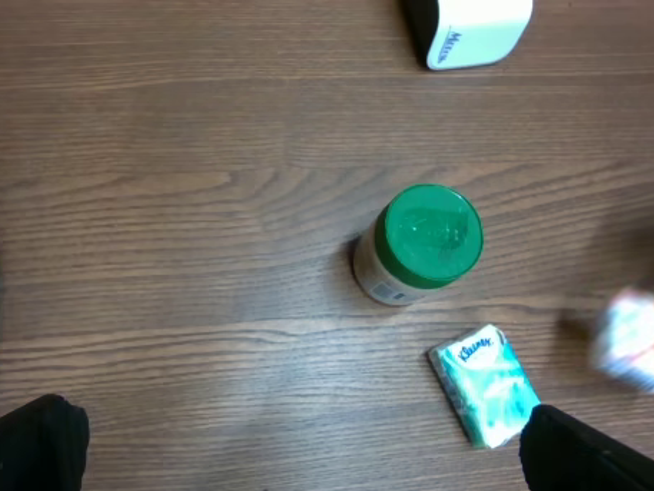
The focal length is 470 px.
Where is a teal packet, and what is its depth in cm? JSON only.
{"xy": [490, 391], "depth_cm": 32.4}
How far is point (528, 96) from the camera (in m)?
0.44
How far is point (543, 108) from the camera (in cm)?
43.6
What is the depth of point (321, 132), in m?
0.40
